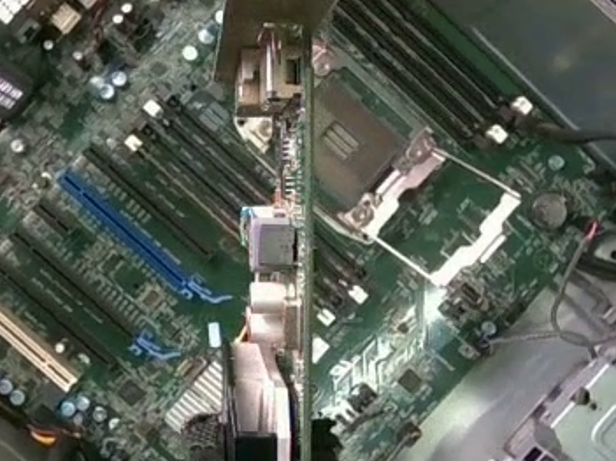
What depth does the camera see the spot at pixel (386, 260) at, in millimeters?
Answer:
about 396 mm
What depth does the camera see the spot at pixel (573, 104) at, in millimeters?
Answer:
about 386 mm
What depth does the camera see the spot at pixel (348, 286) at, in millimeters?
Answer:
about 388 mm
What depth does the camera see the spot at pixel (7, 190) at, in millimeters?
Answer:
about 364 mm
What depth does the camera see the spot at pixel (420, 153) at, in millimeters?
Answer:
about 393 mm
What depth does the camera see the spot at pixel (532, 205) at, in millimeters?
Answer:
about 404 mm
